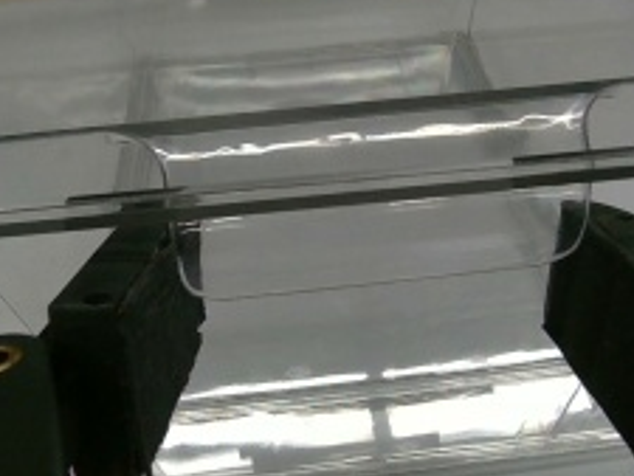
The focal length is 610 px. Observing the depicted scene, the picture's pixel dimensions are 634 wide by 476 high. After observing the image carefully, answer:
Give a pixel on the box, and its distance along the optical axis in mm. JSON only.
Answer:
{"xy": [353, 80], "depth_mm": 253}

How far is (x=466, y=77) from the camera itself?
0.809 feet

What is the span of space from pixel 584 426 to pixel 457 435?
3.4 centimetres

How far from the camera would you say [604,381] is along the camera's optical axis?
0.087m

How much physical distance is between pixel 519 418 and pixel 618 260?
99 millimetres

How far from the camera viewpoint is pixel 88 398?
72 mm

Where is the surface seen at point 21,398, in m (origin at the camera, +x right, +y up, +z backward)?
(-0.029, -0.016, -0.060)

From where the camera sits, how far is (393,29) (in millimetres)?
268

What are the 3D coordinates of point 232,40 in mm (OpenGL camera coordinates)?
(-38, 88, -268)

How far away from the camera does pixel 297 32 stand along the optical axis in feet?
0.880

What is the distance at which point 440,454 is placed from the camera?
6.45 inches

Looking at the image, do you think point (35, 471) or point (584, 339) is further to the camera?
point (584, 339)

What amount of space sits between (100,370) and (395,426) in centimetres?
11.4

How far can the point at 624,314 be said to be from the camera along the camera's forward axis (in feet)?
0.265

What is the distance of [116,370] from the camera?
7.0cm

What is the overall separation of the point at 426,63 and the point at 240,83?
7.9 centimetres
